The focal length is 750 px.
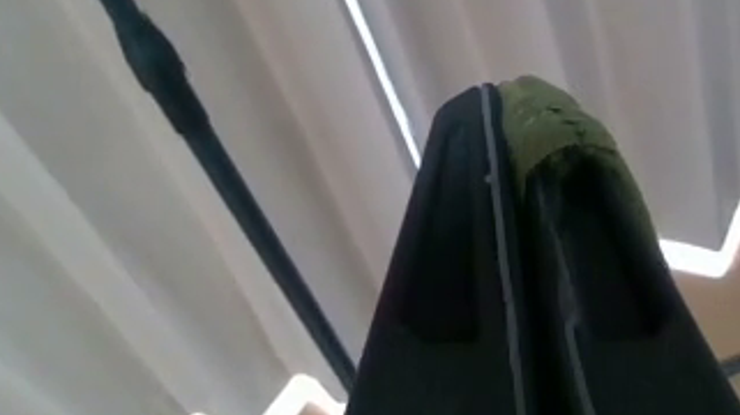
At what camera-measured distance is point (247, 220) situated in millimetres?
603

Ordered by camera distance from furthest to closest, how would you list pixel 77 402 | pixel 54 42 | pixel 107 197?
pixel 77 402
pixel 107 197
pixel 54 42

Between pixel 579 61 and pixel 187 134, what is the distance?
52.2 cm

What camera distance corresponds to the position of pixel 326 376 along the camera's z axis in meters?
1.16

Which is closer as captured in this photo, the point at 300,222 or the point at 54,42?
the point at 54,42

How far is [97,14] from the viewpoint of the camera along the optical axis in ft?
2.44

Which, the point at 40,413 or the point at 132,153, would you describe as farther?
the point at 40,413

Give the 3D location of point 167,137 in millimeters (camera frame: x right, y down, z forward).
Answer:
(-222, -80, 854)

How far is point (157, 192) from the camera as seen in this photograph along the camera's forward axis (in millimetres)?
924

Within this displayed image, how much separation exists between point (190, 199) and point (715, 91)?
0.68 metres

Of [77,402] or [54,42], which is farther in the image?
[77,402]

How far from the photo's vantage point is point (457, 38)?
85.8 cm

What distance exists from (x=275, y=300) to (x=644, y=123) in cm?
54.8

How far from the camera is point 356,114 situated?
884mm

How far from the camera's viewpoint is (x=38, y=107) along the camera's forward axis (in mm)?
823

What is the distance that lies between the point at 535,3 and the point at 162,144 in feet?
1.46

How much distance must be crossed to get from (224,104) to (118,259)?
0.882 ft

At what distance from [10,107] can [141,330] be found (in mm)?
390

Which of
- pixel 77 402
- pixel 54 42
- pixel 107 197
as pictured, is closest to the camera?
pixel 54 42

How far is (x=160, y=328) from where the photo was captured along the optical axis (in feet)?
3.55

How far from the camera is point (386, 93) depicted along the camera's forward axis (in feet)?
2.83

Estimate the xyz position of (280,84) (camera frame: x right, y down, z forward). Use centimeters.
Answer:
(-10.3, -14.5, 88.3)

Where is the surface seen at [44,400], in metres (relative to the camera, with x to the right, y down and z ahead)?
(-0.451, 0.266, 1.125)
